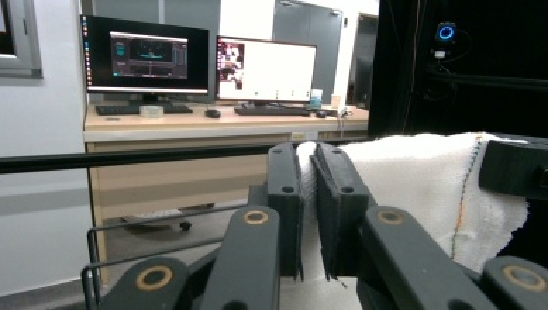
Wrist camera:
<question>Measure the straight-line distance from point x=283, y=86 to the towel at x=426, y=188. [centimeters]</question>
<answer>about 179.7 centimeters</answer>
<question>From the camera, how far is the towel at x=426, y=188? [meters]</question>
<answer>about 0.137 meters</answer>
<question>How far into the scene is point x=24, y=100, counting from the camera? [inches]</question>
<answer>about 40.8 inches</answer>
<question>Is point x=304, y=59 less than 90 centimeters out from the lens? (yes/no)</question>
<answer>no</answer>
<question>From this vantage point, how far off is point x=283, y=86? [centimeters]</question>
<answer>about 188.1 centimeters</answer>
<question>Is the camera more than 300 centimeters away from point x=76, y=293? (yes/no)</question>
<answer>no</answer>
